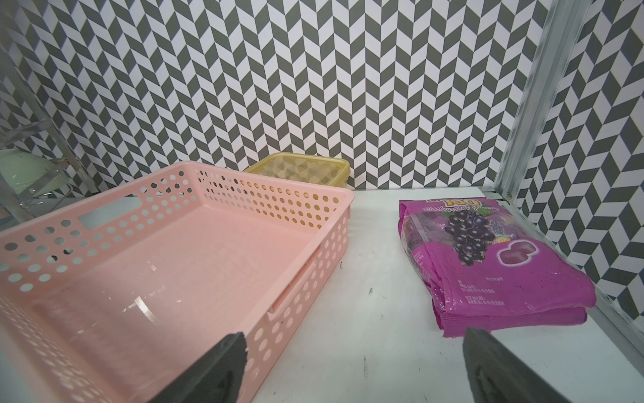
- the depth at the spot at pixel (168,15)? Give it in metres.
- Its depth is about 0.374 m.
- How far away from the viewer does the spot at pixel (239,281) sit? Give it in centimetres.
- I'd estimate 27.4 cm.
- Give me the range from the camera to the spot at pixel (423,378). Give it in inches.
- Depth: 7.4 in.
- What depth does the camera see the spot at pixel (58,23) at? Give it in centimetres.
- Looks like 39.5 cm.
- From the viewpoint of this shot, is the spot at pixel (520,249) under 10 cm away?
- Nope
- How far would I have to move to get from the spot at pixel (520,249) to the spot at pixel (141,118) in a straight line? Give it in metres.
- It comes to 0.654 m.
